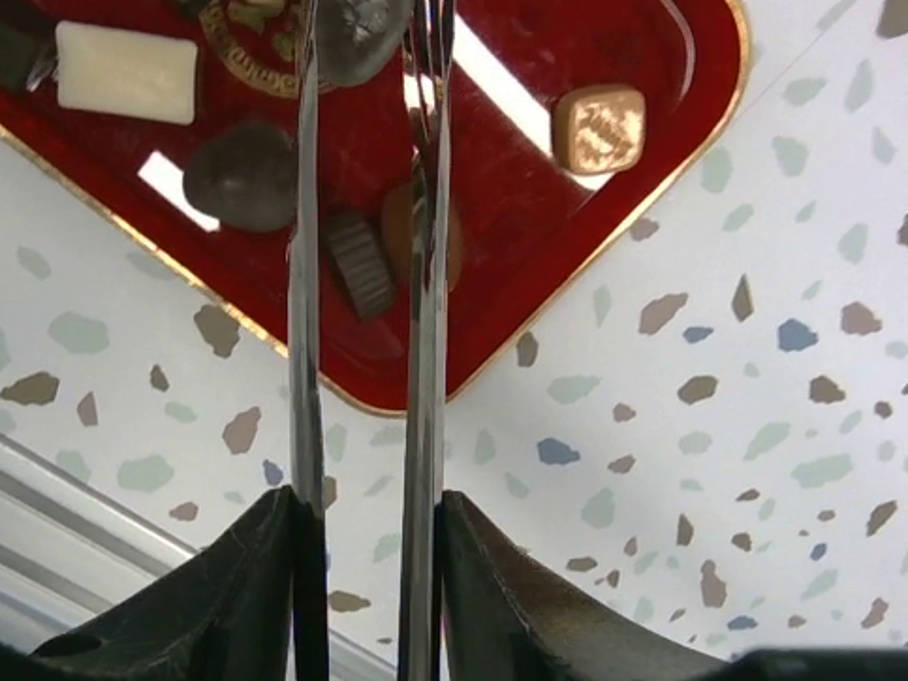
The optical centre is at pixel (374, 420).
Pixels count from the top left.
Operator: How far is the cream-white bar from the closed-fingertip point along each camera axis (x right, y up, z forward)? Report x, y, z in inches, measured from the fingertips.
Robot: (-2.7, 4.4, 1.9)
